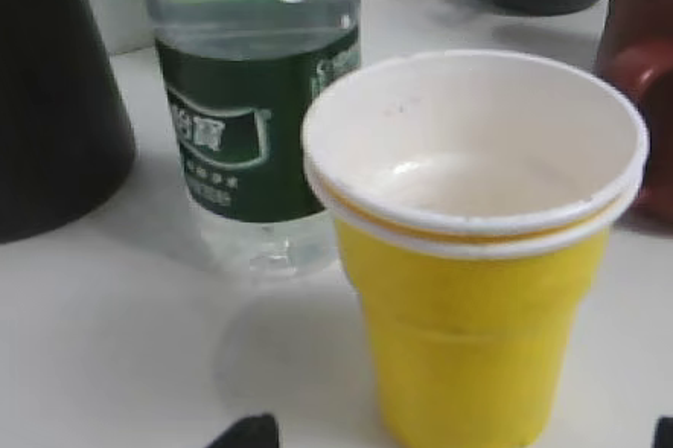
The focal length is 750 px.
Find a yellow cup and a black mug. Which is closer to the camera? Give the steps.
Yellow cup: pixel (468, 250), depth ~ 12.9 cm
Black mug: pixel (26, 83), depth ~ 23.8 cm
Depths: 12.9 < 23.8
Closer to the camera: yellow cup
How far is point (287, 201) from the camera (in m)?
0.221
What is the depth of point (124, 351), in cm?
21.5
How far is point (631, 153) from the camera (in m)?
0.157
